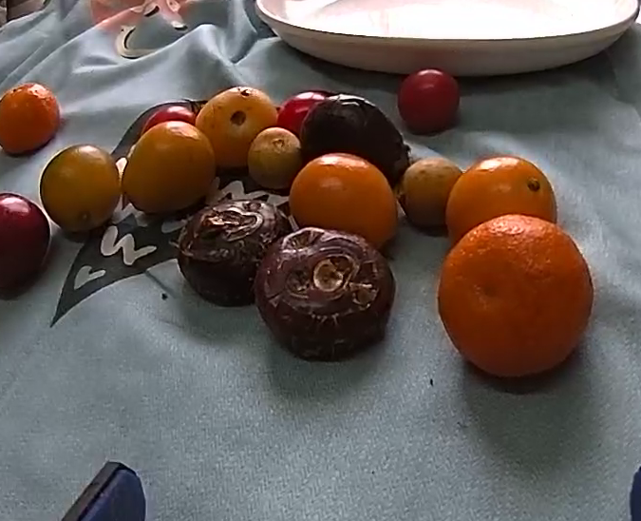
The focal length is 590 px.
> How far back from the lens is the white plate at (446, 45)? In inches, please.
10.5 in
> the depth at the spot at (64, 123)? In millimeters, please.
346 mm
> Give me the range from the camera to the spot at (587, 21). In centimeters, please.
35.3 cm
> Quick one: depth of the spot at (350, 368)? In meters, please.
0.174 m
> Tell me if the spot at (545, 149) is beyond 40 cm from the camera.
Nope
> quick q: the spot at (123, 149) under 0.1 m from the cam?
Nope
